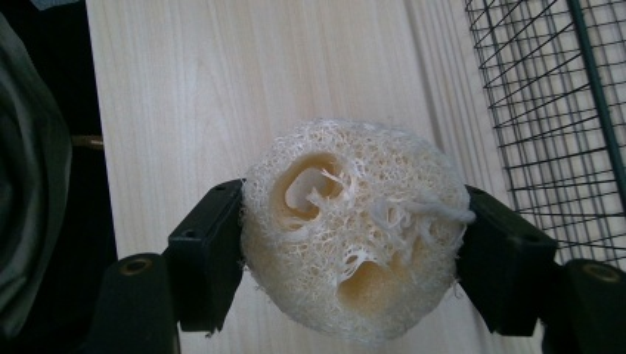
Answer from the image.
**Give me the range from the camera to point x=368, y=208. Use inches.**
2.7 inches

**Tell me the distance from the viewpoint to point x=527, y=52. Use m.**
0.205 metres

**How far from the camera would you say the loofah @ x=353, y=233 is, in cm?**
7.0 centimetres

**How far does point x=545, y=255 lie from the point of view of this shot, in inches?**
2.5 inches

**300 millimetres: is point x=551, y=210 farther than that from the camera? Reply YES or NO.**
NO

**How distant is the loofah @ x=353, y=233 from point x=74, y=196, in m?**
0.321 metres

